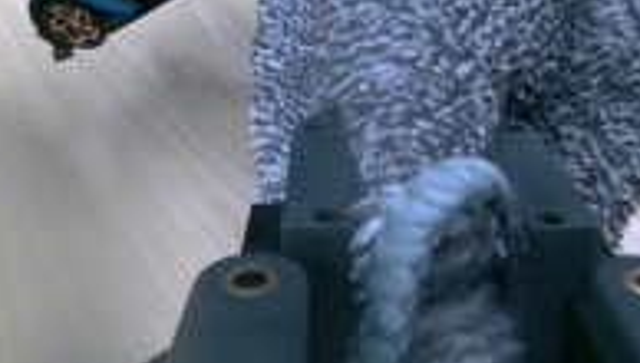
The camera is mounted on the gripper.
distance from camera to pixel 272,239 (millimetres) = 88
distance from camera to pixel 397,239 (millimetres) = 83
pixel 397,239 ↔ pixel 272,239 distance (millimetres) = 16
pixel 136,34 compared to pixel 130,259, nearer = pixel 130,259
